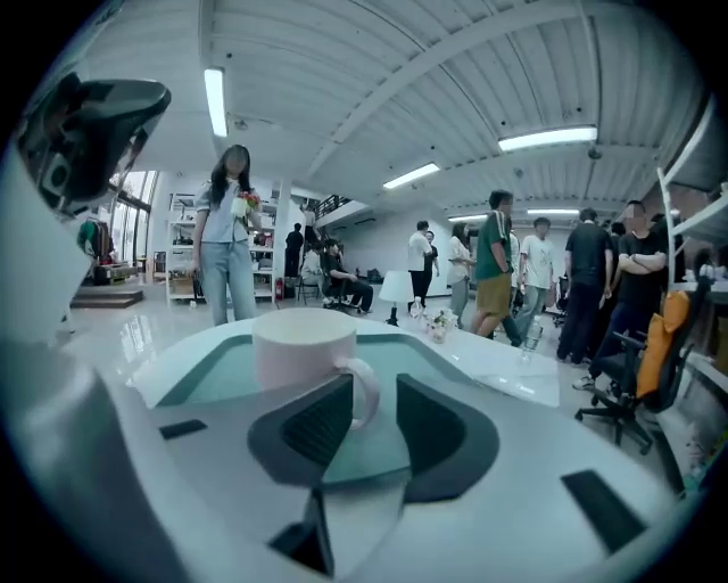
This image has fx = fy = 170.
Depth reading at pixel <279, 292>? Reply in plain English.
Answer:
Looks like 3.42 m.
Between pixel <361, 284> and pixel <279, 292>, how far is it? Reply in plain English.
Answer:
Roughly 1.87 m.
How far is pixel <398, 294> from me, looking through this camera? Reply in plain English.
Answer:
I'd say 1.00 m.
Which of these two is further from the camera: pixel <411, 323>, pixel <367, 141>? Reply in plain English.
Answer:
The more distant is pixel <367, 141>.
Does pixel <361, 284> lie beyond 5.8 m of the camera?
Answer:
No
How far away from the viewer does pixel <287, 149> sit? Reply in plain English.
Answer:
Somewhere near 2.54 m.
